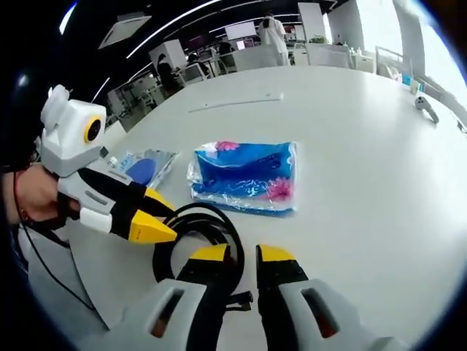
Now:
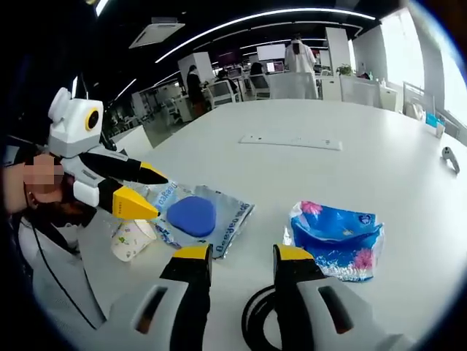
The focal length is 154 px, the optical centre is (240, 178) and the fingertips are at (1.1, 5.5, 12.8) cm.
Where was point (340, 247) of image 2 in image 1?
[248, 175]
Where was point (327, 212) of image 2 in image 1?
[244, 147]
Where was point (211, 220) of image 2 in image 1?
[150, 172]
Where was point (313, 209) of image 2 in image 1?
[228, 147]
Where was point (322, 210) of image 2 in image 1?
[239, 146]
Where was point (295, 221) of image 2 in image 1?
[199, 154]
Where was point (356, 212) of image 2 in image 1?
[277, 144]
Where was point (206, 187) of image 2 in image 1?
[151, 150]
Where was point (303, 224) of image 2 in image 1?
[207, 156]
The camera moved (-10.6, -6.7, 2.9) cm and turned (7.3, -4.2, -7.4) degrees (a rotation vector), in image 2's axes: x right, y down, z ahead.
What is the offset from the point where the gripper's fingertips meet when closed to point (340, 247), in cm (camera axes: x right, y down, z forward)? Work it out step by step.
Match in image 1: (248, 175)
Lens distortion: too large to triangulate
Depth by eye ≈ 15.4 cm
Right of the camera ≈ 13.0 cm
Down from the camera ≈ 8.9 cm
Offset = (right, down, depth) - fingertips = (13.0, 8.9, 15.4) - (1.1, 5.5, 12.8) = (11.9, 3.4, 2.6) cm
If I closed now, would that point be between the fingertips? no
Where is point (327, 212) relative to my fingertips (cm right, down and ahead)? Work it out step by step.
Match in image 1: (244, 147)
Lens distortion: too large to triangulate
Depth by eye ≈ 20.3 cm
Right of the camera ≈ 13.3 cm
Down from the camera ≈ 5.2 cm
Offset = (right, down, depth) - fingertips = (13.3, 5.2, 20.3) - (1.1, 5.5, 12.8) = (12.2, -0.3, 7.5) cm
If I closed now, would that point be between the fingertips? no
